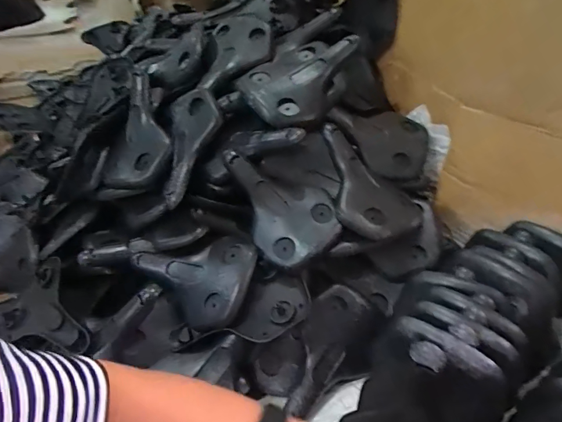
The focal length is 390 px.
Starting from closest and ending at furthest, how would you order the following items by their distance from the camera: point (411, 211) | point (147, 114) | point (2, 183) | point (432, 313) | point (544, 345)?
point (432, 313), point (544, 345), point (411, 211), point (147, 114), point (2, 183)

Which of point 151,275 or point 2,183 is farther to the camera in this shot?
point 2,183

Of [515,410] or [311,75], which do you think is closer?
[515,410]

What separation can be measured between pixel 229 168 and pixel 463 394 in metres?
0.516

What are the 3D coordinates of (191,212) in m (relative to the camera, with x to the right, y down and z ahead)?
(-0.175, 0.003, 0.769)

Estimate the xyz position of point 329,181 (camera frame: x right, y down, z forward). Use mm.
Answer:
(91, -55, 738)

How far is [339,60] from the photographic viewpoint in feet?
2.551

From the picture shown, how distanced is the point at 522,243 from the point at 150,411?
610 millimetres

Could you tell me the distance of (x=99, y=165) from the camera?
2.781ft

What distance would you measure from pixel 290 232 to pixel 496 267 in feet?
1.095

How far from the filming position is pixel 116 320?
2.216 ft

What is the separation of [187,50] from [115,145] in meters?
0.293

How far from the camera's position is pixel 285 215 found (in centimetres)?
70.2

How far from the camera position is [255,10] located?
3.276ft

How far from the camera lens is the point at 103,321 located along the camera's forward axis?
68.9 centimetres

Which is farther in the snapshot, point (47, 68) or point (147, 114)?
point (47, 68)

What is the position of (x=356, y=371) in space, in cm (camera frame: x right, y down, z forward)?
(13.0, 27.7, 68.3)

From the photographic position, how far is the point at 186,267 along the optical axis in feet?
2.384

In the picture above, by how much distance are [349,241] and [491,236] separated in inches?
9.76

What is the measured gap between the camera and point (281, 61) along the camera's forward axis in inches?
31.82

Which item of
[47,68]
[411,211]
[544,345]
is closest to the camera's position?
[544,345]

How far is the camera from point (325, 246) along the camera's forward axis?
2.196 feet

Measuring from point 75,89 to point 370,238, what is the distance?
3.578 ft
